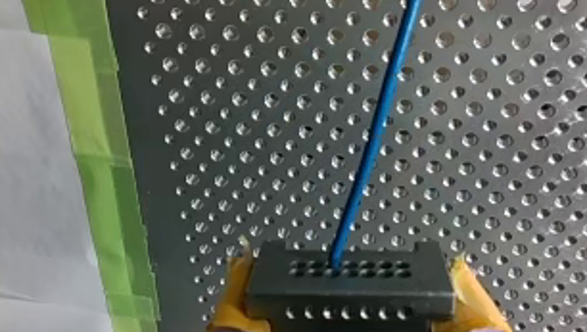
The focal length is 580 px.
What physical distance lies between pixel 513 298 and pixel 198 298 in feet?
0.779

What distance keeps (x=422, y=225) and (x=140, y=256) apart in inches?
8.37

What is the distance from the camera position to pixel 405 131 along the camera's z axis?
0.351m

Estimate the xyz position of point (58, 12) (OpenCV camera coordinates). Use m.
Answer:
(-0.136, -0.089, 0.355)

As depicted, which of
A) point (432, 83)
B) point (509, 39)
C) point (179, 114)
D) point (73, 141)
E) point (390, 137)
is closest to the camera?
point (509, 39)

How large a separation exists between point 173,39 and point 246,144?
76 millimetres

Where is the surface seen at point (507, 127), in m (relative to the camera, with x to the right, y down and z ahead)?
(0.125, -0.023, 0.331)

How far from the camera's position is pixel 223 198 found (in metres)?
0.400

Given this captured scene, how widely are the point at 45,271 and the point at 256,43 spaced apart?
27.6cm

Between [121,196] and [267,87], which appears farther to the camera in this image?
[121,196]

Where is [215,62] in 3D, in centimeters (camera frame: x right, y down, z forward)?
(-4.5, -6.1, 34.9)

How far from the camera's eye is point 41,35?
36.5cm

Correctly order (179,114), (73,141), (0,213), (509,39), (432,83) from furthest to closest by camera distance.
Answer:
(0,213) → (73,141) → (179,114) → (432,83) → (509,39)

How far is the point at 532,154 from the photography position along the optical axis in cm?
33.7

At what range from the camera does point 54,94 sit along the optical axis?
386 millimetres

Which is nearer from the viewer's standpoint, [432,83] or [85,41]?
[432,83]

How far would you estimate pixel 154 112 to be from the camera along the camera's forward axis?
0.376m

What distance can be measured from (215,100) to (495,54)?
0.167 metres

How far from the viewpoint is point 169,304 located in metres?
0.464

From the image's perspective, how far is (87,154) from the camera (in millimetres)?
404

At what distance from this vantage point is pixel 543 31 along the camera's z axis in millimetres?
301

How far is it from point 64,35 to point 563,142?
30.1 centimetres

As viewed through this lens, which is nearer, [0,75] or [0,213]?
[0,75]
